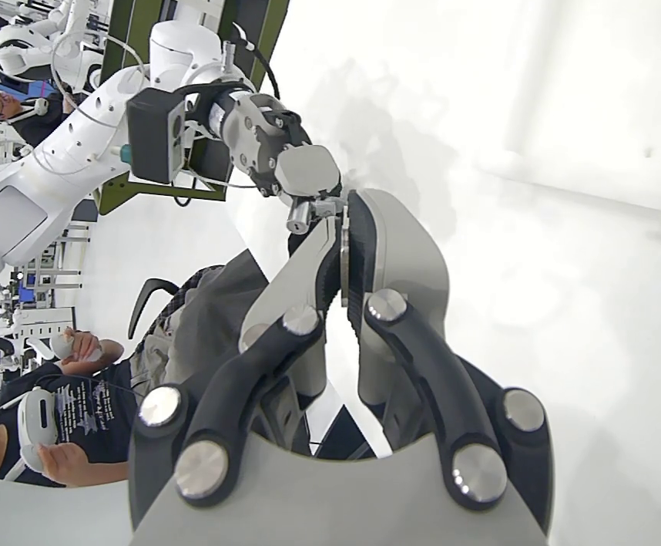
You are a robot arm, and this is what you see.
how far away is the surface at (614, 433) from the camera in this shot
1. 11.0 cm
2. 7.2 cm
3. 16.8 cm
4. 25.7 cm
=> 4
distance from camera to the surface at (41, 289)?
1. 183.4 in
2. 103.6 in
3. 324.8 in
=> 1
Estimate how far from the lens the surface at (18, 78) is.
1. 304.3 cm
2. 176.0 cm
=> 2
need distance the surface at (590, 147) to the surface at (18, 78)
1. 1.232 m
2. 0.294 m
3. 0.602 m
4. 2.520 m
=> 4
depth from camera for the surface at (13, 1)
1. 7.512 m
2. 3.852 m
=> 2
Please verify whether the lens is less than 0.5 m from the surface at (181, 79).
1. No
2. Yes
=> 2
